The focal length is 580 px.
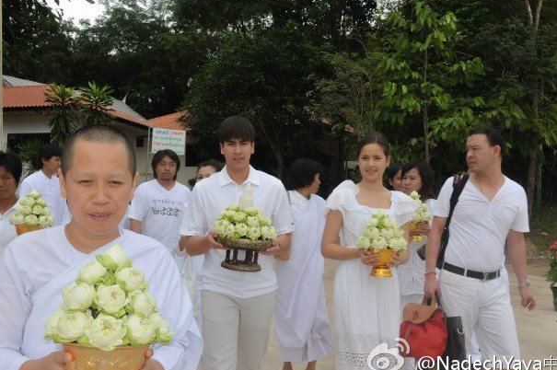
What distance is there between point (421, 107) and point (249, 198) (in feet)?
40.5

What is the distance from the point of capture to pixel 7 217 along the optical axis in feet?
15.3

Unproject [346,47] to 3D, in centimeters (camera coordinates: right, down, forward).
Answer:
(299, -605, 2541)

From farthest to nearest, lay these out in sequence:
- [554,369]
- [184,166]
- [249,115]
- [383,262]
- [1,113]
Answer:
[184,166] → [249,115] → [1,113] → [554,369] → [383,262]

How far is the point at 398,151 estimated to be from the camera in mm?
16331

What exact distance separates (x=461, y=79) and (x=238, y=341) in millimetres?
13003

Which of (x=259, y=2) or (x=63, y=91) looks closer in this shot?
(x=63, y=91)

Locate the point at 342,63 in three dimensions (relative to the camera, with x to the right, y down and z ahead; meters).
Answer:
(2.19, -4.14, 19.61)

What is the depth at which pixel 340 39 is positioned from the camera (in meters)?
25.7

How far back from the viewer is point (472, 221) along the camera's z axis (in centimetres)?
465

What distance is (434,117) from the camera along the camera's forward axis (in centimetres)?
1628

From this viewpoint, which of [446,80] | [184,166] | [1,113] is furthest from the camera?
[184,166]

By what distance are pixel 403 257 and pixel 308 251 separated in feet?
5.80

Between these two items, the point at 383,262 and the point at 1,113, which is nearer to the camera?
the point at 383,262

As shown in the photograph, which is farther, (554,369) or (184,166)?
(184,166)

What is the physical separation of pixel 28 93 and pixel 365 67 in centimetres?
1541

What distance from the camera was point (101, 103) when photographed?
16.7 meters

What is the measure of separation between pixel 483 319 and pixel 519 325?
3.98 m

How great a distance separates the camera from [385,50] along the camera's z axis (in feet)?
59.2

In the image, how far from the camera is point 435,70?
51.0 feet

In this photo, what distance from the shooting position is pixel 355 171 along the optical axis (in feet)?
71.0

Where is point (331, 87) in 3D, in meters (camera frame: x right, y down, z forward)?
(1.80, -3.28, 19.51)

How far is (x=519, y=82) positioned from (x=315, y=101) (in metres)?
9.28
